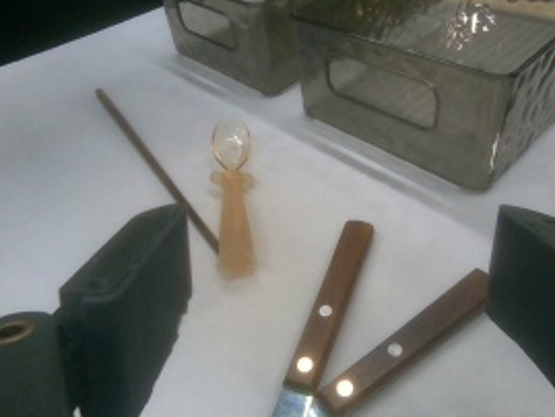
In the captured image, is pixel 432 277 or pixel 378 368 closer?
pixel 378 368

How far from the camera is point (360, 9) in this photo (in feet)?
1.103

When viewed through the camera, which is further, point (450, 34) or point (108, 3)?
point (108, 3)

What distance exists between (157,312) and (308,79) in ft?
0.853

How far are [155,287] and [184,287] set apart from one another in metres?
0.017

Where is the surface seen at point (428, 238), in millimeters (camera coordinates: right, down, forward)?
(82, 16, 240)

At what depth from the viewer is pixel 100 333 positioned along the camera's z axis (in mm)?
67

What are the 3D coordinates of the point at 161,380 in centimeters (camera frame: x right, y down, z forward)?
(-5.1, 7.7, 20.4)

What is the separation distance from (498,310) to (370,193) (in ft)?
0.590

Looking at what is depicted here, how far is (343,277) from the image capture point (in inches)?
8.55

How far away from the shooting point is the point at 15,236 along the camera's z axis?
288 millimetres

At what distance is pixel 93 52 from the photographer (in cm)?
47.8

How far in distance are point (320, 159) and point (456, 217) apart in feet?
0.319

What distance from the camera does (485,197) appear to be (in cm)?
25.6

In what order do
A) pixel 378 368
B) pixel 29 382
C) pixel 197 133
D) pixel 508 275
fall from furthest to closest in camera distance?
1. pixel 197 133
2. pixel 378 368
3. pixel 508 275
4. pixel 29 382

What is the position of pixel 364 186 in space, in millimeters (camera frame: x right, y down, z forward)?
(54, -14, 277)

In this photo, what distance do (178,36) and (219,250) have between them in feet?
0.887

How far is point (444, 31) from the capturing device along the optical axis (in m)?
0.409

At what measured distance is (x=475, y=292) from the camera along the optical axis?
200 millimetres

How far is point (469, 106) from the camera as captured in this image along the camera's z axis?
22.6 cm

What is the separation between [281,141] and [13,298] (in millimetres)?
190

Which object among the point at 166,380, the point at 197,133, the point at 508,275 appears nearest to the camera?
the point at 508,275

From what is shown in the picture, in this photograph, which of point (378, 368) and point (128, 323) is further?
point (378, 368)
